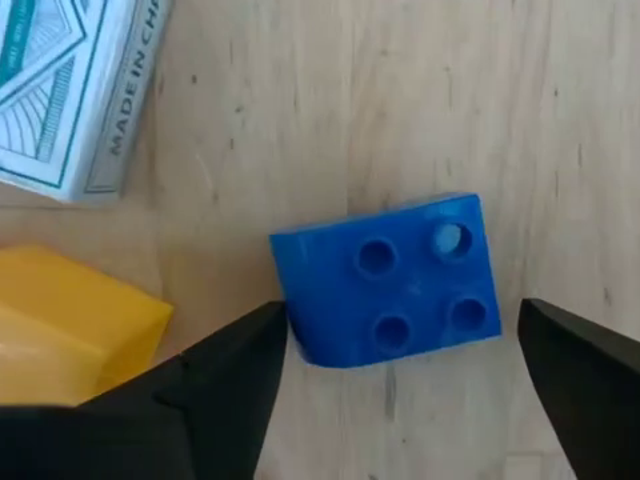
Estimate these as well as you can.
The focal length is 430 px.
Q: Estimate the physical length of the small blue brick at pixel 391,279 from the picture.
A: In real life, the small blue brick at pixel 391,279 is about 4.5 centimetres long.
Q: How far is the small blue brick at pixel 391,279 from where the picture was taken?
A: From the lens, the small blue brick at pixel 391,279 is about 8.9 centimetres away.
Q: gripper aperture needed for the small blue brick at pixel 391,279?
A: The real-world width of the small blue brick at pixel 391,279 is close to 3.0 centimetres.
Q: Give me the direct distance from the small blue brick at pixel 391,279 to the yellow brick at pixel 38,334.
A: The vector from the small blue brick at pixel 391,279 to the yellow brick at pixel 38,334 has a length of 6.6 centimetres.
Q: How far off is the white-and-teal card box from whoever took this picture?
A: The white-and-teal card box appears at a camera distance of 8.1 centimetres.
